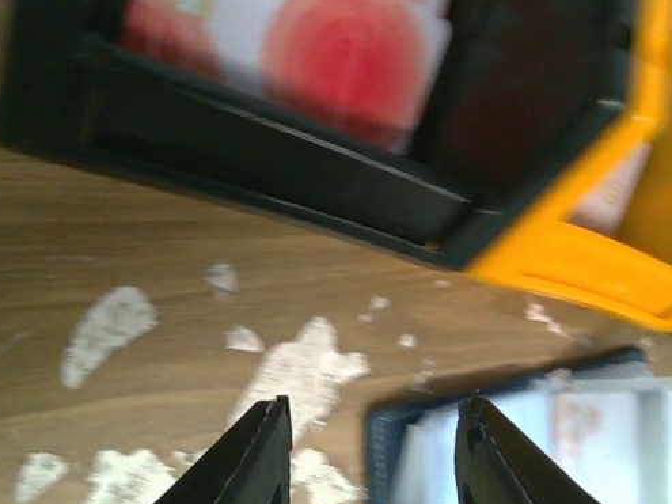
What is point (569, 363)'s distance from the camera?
0.226 meters

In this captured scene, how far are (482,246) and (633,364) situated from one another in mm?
136

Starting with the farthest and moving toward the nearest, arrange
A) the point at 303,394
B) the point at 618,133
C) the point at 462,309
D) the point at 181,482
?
1. the point at 462,309
2. the point at 303,394
3. the point at 618,133
4. the point at 181,482

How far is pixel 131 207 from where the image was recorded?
0.140 m

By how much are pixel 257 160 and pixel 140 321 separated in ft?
0.176

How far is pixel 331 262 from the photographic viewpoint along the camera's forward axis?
0.554 ft

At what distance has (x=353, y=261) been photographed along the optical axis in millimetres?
173

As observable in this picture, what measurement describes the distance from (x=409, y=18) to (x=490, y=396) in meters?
0.135

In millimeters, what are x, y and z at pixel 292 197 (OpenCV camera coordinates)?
(-11, -14, 134)

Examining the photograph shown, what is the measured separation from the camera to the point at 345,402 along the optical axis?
171mm

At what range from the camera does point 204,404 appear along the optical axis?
14.9 centimetres

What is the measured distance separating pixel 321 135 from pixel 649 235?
16.7 cm

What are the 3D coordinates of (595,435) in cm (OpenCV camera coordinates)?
(10.7, 7.6, 21.3)

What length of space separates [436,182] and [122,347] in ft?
0.294

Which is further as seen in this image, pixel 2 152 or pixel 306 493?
pixel 306 493

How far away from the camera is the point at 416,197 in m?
0.134

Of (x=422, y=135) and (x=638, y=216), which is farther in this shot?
(x=638, y=216)

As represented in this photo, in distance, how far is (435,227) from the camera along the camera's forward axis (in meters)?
0.144

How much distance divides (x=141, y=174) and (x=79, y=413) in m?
0.061

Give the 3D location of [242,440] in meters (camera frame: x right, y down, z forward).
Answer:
(-0.013, 0.027, 0.078)

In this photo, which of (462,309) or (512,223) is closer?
(512,223)

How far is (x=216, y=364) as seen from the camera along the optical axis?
0.495 feet

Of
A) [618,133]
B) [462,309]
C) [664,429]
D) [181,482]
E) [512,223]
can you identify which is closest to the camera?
[181,482]
